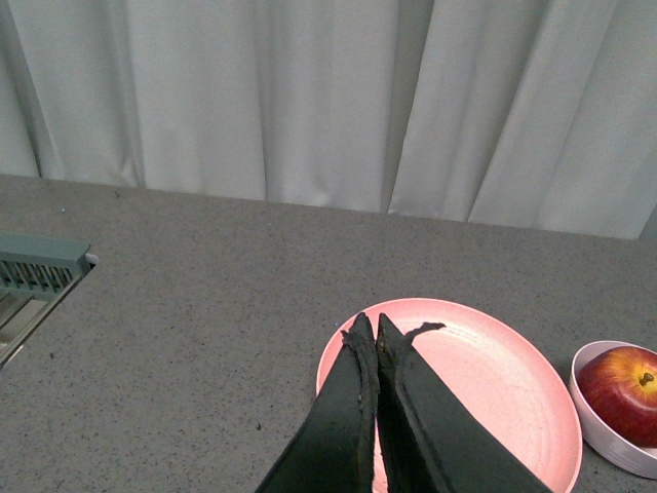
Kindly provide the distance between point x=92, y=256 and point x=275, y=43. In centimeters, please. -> Approx. 38 cm.
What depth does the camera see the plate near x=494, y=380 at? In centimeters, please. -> Approx. 40 cm.
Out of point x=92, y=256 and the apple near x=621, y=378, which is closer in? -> The apple near x=621, y=378.
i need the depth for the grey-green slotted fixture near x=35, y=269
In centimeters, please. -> Approx. 56 cm.
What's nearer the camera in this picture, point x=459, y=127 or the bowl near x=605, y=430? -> The bowl near x=605, y=430.
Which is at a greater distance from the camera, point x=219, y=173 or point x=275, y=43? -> Point x=219, y=173.
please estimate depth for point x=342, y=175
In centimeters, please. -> Approx. 64 cm.
